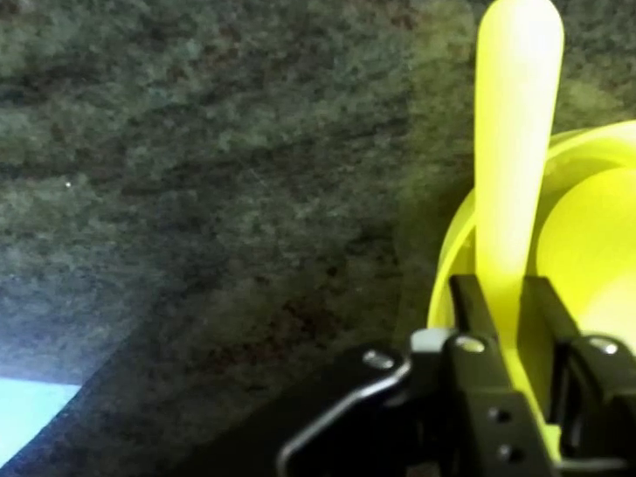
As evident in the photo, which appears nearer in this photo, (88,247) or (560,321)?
(560,321)

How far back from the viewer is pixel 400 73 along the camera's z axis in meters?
0.20

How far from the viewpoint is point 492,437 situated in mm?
89

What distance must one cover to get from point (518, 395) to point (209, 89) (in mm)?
143

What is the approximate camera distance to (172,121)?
209 millimetres

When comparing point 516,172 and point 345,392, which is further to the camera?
point 516,172

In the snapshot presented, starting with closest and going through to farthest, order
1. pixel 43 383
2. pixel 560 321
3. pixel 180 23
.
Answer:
pixel 560 321 < pixel 180 23 < pixel 43 383

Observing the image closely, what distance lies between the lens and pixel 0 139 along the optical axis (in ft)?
0.69

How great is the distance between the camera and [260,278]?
0.23 metres

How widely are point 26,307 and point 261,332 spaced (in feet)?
0.26

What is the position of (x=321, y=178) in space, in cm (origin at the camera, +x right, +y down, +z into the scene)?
(0.2, -2.0, 21.5)

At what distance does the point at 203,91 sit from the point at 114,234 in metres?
0.06

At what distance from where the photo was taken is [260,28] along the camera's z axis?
19.9 centimetres

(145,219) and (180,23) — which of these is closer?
(180,23)

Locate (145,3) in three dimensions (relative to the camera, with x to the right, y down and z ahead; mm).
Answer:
(-50, -69, 197)

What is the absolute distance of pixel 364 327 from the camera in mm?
235

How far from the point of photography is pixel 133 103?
0.21m

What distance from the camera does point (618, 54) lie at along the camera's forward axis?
0.20 metres

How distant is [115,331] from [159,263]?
3.1cm

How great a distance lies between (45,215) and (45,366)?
0.06 m

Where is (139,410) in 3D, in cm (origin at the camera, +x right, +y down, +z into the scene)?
(-6.6, 6.5, 24.6)

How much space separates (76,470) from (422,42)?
204 millimetres

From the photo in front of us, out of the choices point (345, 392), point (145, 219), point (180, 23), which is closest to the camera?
point (345, 392)
